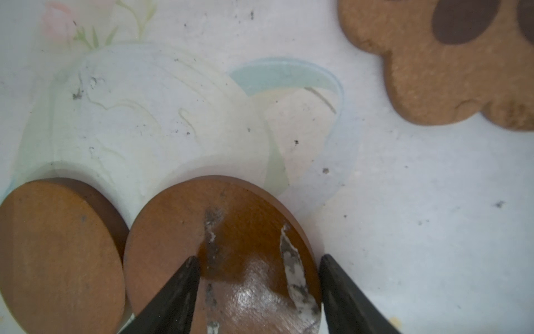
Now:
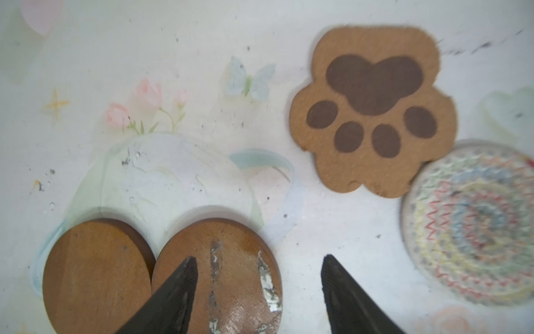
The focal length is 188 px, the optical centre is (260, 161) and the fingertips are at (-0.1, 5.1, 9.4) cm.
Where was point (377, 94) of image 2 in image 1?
out of view
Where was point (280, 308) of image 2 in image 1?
[317, 316]
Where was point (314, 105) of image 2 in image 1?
out of view
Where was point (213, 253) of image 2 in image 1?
[209, 229]
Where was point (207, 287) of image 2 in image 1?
[202, 278]
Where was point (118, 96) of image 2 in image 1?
out of view
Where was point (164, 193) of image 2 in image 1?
[135, 139]
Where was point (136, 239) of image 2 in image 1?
[99, 207]
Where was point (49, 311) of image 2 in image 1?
[5, 296]
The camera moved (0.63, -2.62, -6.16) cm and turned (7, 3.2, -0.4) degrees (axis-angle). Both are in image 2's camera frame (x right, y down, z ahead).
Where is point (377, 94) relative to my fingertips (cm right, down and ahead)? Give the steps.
Match in image 1: out of view, so can't triangulate
Depth by eye: about 14.4 cm
Right of the camera: about 9.0 cm
Down from the camera: about -4.8 cm
From the fingertips = (right, down, depth) - fingertips = (9.0, -4.8, 14.4) - (-0.1, 5.1, 9.4) = (9.1, -9.9, 5.0) cm
If I closed now, would that point be between the fingertips? no
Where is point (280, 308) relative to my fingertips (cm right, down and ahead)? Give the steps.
Match in image 1: (317, 316)
Lens distortion: small
With the camera's turn undone = (317, 316) rotated by (-7, -3.2, 0.4) degrees = (310, 356)
Shift in y = 356 - 308 = 48 px
Pixels from centre = 356 - 161 = 195 px
Depth = (focal length * move down - pixels from centre * move ahead) / shift = (188 * (-2.62) - 195 * (-6.16)) / 48 = (-492.56 - (-1201.2)) / 48 = 708.64 / 48 = 14.8 cm
Right of the camera: about 1.6 cm
Down from the camera: about 10.9 cm
From the fingertips = (right, down, depth) - fingertips = (1.6, 10.9, 14.8) - (-0.1, 5.1, 9.4) = (1.7, 5.8, 5.4) cm
If I closed now, would that point be between the fingertips? no
